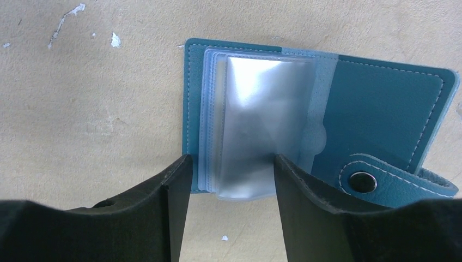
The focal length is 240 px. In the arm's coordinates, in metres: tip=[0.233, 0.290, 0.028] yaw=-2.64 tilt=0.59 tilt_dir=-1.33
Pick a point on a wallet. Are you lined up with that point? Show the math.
Wallet: at (379, 102)
Spot straight below the gripper: (232, 159)
Error right in the picture ~ 0.065 m
Error up in the picture ~ 0.041 m
Picture right, in the arm's axes = (cos(yaw), sin(yaw)) = (cos(-2.64), sin(-2.64)) = (-0.877, -0.481)
Picture up, in the arm's axes = (-sin(yaw), cos(yaw)) = (0.481, -0.877)
Move = error right * picture right + error up * picture up = 0.065 * (-0.877, -0.481) + 0.041 * (0.481, -0.877) = (-0.037, -0.067) m
Target = tip + move = (0.233, 0.290) + (-0.037, -0.067) = (0.196, 0.223) m
Length of the move = sqrt((-0.037)**2 + (-0.067)**2) = 0.077 m
Lined up (within 0.02 m)? 0.077 >= 0.02, so no
